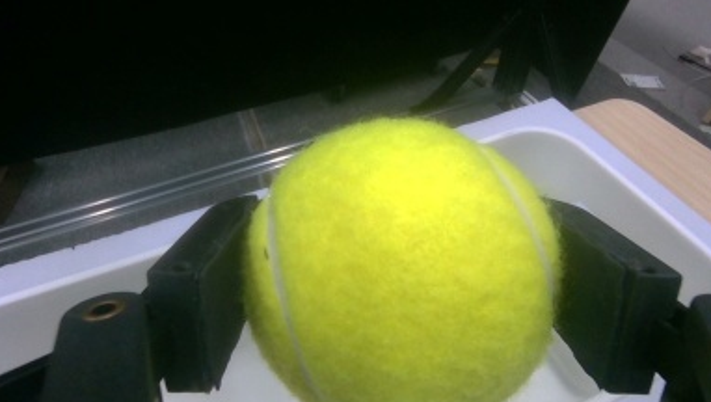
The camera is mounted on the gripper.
Along the viewing direction, how far away is the ball at <401, 268>? Measure in centimeters. Digits only. 6.9
Give the depth of the spot at <373, 95> relative to the camera. Measure in centimeters. Digits only. 146.1
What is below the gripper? A white tray with raised edges is below the gripper.
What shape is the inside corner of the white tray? Rounded
The ball at <401, 268> and the spot at <164, 205>: distance? Measure in centimeters. Digits only. 121.1
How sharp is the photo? Slightly soft and grainy
